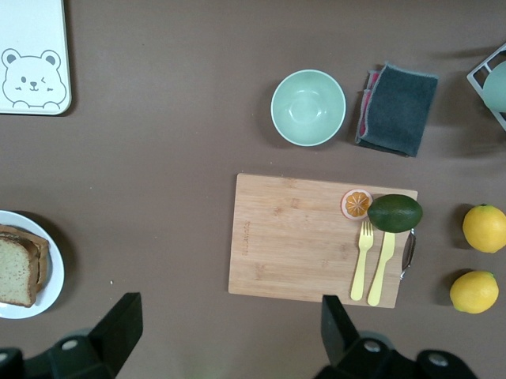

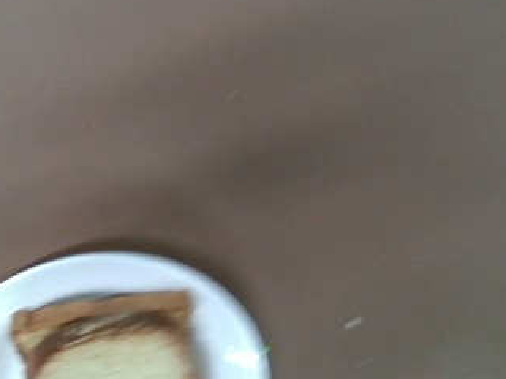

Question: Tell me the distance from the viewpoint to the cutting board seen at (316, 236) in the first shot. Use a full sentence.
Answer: The cutting board seen at (316, 236) in the first shot is at a depth of 56.8 cm.

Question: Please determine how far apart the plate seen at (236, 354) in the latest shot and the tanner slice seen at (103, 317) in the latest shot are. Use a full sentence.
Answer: From the plate seen at (236, 354) in the latest shot to the tanner slice seen at (103, 317) in the latest shot it is 10.1 cm.

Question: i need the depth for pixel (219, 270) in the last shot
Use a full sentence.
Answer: The camera is separated from pixel (219, 270) in the last shot by 42.3 cm.

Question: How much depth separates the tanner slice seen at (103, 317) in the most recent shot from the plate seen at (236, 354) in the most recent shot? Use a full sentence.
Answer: The range offset of the plate seen at (236, 354) in the most recent shot beyond the tanner slice seen at (103, 317) in the most recent shot is 5.6 cm.

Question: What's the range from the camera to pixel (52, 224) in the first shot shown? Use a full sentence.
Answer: The distance between the camera and pixel (52, 224) in the first shot shown comes out to 59.7 cm.

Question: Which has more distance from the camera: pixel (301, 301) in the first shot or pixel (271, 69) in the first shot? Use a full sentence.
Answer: Of pixel (271, 69) in the first shot and pixel (301, 301) in the first shot, the more remote from the camera is pixel (301, 301) in the first shot.

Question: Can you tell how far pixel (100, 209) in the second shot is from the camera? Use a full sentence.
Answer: The depth of pixel (100, 209) in the second shot is 38.7 cm.

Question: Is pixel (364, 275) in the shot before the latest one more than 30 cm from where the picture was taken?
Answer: Yes

